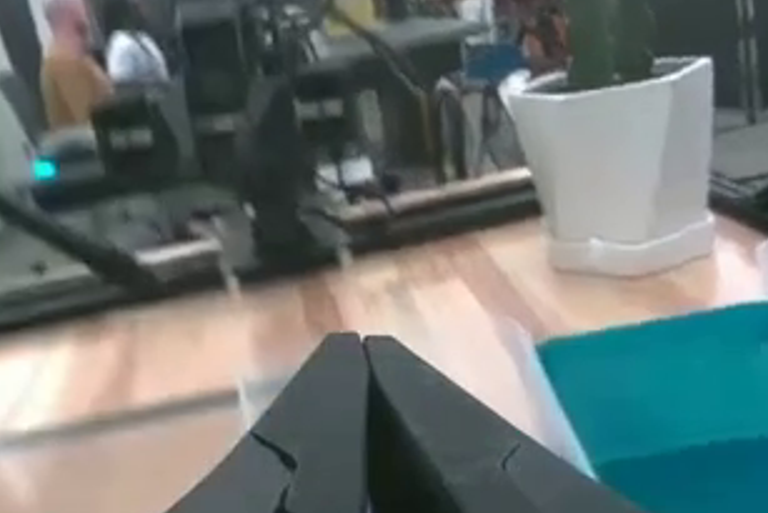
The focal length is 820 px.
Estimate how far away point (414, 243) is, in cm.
77.1
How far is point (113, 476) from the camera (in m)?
0.489
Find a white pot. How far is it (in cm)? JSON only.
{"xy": [616, 143], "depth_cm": 58.3}
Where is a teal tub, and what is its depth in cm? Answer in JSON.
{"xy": [756, 431], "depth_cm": 38.9}
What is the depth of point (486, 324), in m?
0.567
